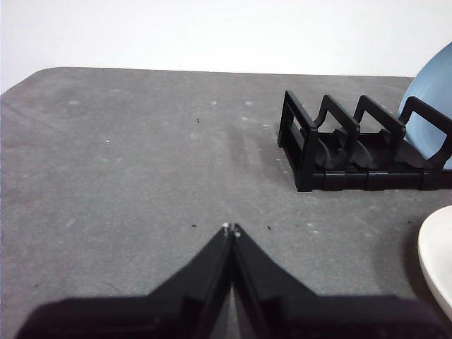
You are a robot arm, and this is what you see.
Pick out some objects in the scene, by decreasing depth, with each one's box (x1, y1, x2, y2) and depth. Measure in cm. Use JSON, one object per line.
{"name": "light blue plate", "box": [398, 42, 452, 170], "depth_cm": 45.0}
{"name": "black dish rack", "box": [278, 91, 452, 191], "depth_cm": 35.4}
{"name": "white plate", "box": [418, 206, 452, 321], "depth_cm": 28.7}

